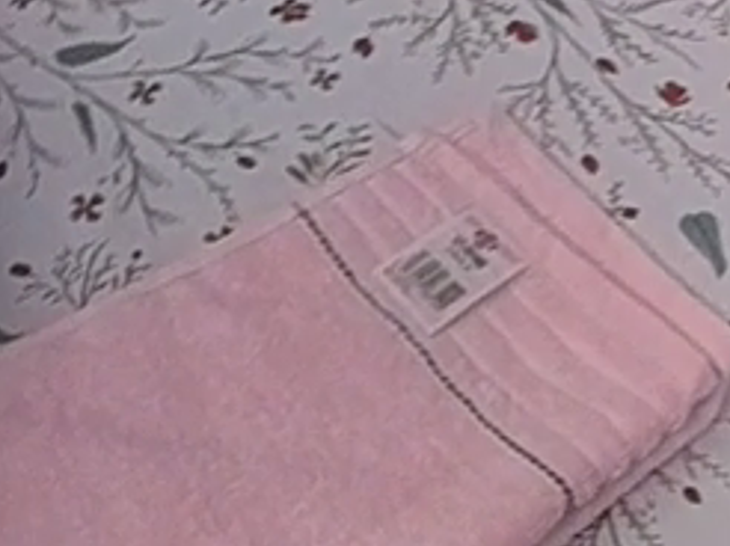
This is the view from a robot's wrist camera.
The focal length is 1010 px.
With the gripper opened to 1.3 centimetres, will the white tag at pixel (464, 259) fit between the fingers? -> no
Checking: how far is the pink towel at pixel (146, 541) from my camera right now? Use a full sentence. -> Looking through the camera, the pink towel at pixel (146, 541) is about 28.9 centimetres away.
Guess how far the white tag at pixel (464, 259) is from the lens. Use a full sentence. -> The distance from the camera to the white tag at pixel (464, 259) is 37.2 centimetres.
